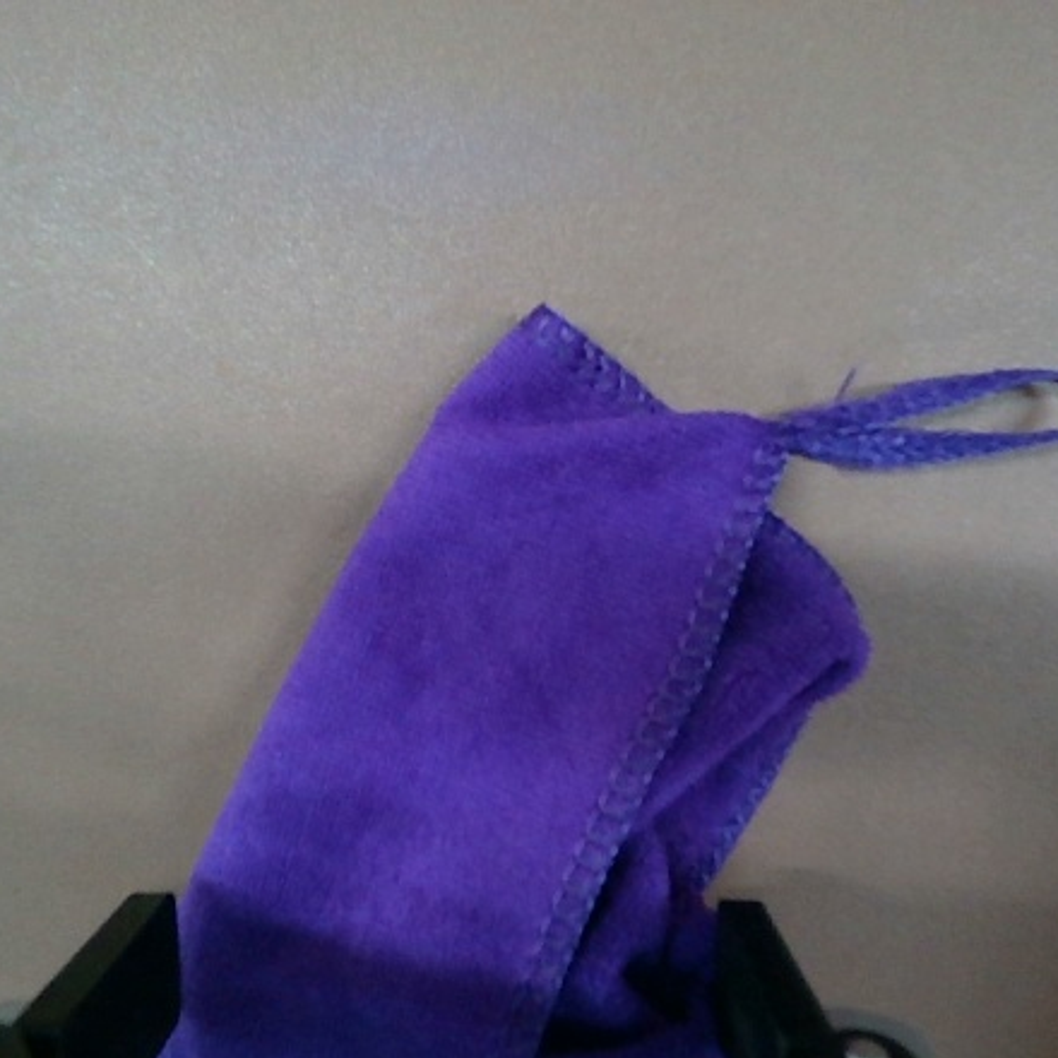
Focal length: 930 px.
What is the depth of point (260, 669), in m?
0.167
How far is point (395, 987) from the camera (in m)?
0.139
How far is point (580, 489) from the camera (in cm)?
14.8
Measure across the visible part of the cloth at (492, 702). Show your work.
True size: about 7.8 cm
Opposite edges: (322, 613), (739, 833)
Apparent size = sqrt((739 - 322)^2 + (833 - 613)^2) = 471 px
